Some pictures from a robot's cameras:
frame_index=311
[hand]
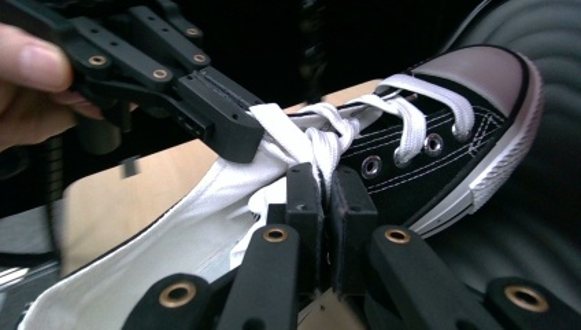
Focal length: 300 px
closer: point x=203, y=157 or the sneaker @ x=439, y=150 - the sneaker @ x=439, y=150
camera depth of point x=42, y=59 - 11 cm
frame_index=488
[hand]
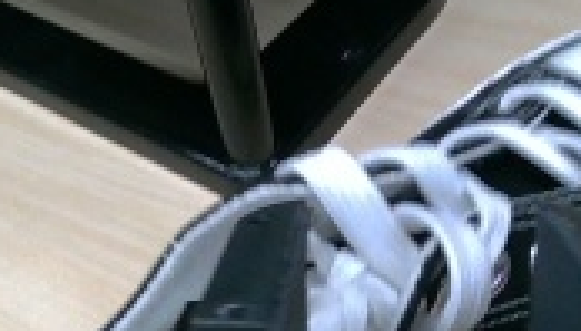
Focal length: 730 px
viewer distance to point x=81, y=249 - 23 cm
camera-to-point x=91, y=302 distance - 21 cm
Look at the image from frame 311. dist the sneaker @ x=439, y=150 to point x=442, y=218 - 3 cm
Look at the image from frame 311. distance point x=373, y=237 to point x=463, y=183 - 8 cm
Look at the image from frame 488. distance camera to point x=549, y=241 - 9 cm
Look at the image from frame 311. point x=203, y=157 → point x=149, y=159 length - 9 cm
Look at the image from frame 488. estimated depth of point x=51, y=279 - 22 cm
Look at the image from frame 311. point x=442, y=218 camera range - 13 cm
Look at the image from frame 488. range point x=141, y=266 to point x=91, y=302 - 2 cm
